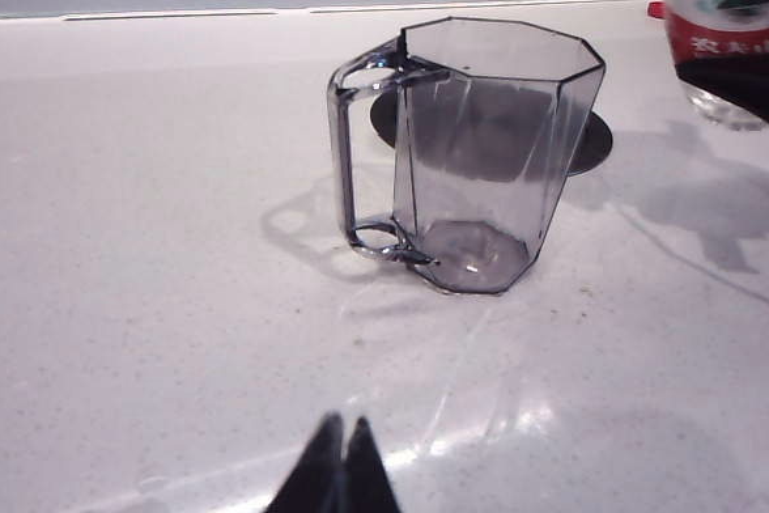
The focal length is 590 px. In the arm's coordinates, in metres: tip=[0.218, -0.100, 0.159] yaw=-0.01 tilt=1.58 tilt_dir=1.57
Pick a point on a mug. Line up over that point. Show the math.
Mug: pixel (491, 145)
Where the gripper would land: below the image
Gap right in the image: about 0.040 m
Gap up in the image: about 0.136 m
Image right, in the arm's axes = (cos(yaw), sin(yaw)) = (cos(-0.01), sin(-0.01)) = (1.000, -0.010)
Image up, in the arm's axes = (-sin(yaw), cos(yaw)) = (0.010, 1.000)
Move = gap right * image right + gap up * image up = 0.040 * (1.000, -0.010) + 0.136 * (0.010, 1.000) = (0.041, 0.136) m
New position = tip + move = (0.218, -0.100) + (0.041, 0.136) = (0.259, 0.036) m
Length of the move = sqrt(0.041^2 + 0.136^2) = 0.142 m
Lined up already (within 0.02 m)? 0.142 >= 0.02, so no
